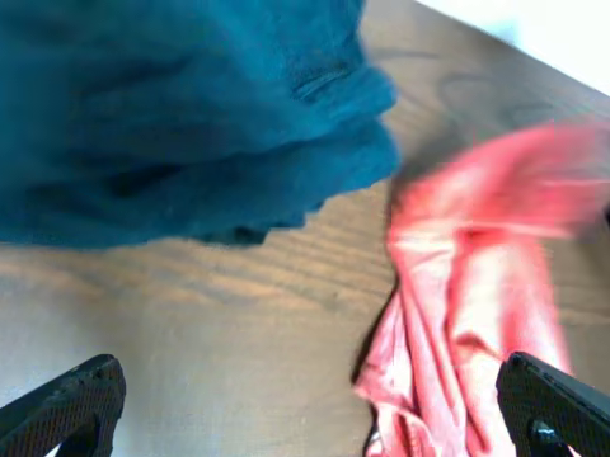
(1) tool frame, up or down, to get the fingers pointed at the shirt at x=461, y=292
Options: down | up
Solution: down
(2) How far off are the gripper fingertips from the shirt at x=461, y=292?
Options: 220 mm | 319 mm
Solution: 319 mm
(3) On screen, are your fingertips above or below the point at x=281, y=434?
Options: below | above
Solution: above
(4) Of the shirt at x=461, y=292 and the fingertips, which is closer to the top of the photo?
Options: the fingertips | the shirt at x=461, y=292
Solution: the shirt at x=461, y=292
